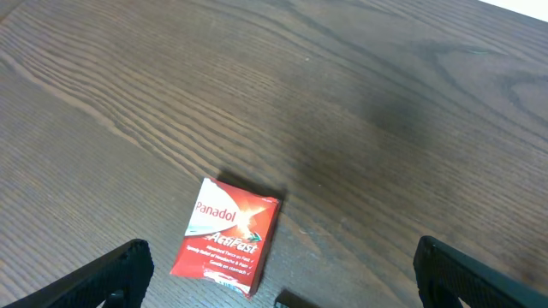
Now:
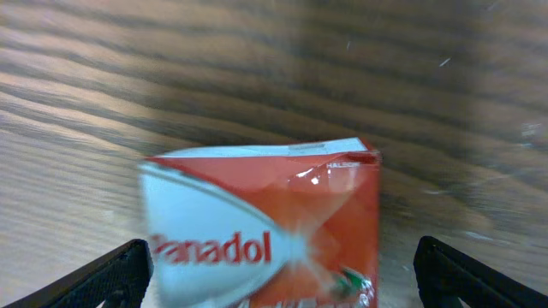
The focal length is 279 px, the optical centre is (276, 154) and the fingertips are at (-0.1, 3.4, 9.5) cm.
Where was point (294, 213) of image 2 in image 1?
[246, 209]
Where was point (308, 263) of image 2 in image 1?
[244, 226]
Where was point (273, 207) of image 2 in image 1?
[241, 205]
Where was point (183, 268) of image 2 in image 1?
[204, 214]
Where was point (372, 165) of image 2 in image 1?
[275, 203]
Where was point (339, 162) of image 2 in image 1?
[266, 199]
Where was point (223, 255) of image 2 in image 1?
[219, 214]
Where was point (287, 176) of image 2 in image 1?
[248, 197]
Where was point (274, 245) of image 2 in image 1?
[236, 216]
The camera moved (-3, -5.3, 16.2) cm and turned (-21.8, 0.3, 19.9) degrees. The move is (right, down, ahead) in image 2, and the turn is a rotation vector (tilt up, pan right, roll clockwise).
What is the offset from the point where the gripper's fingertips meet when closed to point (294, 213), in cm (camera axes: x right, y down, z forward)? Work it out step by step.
Same point in image 1: (246, 209)
Lens distortion: small
Without the rotation = (246, 209) rotated by (21.8, -0.3, -19.9) degrees = (247, 111)
Disparity in y = 111 - 213 = -102 px
Pixels from centre = 111 - 154 = -43 px
Depth = (focal length · move down - pixels from centre · move ahead) / disparity = (279 · (-5.3) - (-43) · 16.2) / (-102) = (-1478.7 - (-696.6)) / (-102) = -782.1 / (-102) = 7.7 cm
Right of the camera = (x - centre x) · depth / focal length = (294 - 276) · 7.7 / 279 = 0.5 cm
Down from the camera = (y - centre y) · depth / focal length = (213 - 154) · 7.7 / 279 = 1.6 cm
Offset = (right, down, depth) - fingertips = (0.5, 1.6, 7.7) - (-0.1, 3.4, 9.5) = (0.6, -1.8, -1.8) cm
Between the fingers? no
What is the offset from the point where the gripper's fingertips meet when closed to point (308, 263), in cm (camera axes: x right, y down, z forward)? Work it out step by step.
Same point in image 1: (244, 226)
Lens distortion: small
Without the rotation = (244, 226) rotated by (21.8, -0.3, -19.9) degrees = (251, 127)
Disparity in y = 127 - 263 = -136 px
Pixels from centre = 127 - 154 = -27 px
Depth = (focal length · move down - pixels from centre · move ahead) / disparity = (279 · (-5.3) - (-27) · 16.2) / (-136) = (-1478.7 - (-437.4)) / (-136) = -1041.3 / (-136) = 7.7 cm
Right of the camera = (x - centre x) · depth / focal length = (308 - 276) · 7.7 / 279 = 0.9 cm
Down from the camera = (y - centre y) · depth / focal length = (263 - 154) · 7.7 / 279 = 3.0 cm
Offset = (right, down, depth) - fingertips = (0.9, 3.0, 7.7) - (-0.1, 3.4, 9.5) = (1.0, -0.4, -1.8) cm
Between the fingers? maybe
